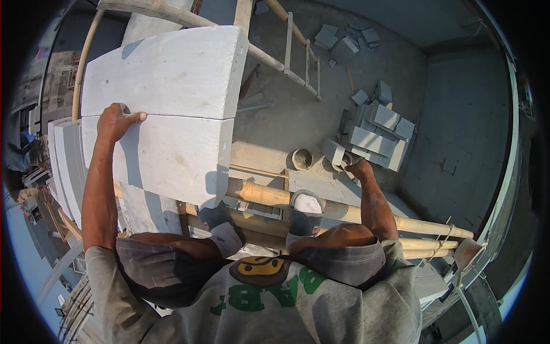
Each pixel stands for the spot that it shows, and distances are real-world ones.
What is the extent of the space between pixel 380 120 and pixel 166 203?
1890 mm

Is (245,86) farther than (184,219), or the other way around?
(245,86)

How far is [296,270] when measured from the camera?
0.218 meters

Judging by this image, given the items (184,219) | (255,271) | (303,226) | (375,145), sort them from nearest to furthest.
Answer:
(255,271) < (303,226) < (184,219) < (375,145)

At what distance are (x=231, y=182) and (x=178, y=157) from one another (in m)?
0.226

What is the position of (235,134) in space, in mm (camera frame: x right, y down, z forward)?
(-546, -576, 2371)

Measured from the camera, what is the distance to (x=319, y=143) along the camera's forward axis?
7.646 feet

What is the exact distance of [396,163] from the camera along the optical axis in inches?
77.27

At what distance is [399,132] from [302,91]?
4.262ft

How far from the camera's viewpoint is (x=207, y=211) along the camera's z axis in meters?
0.522

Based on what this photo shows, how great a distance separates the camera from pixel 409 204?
2.069 metres

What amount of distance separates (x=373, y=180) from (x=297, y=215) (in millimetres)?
240

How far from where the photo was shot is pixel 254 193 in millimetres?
538

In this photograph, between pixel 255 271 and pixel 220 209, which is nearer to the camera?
pixel 255 271

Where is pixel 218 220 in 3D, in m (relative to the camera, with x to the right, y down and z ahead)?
(-0.174, 0.137, 0.510)

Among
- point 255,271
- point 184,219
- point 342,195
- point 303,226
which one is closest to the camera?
point 255,271

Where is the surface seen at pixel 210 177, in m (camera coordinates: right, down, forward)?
(-0.135, 0.003, 0.352)

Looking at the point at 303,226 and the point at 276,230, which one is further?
the point at 276,230

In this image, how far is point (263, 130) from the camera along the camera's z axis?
2309 mm

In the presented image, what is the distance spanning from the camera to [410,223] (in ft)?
1.823

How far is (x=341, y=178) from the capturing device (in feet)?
8.001

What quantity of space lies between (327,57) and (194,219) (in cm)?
243.1

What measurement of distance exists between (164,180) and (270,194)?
30.9 cm
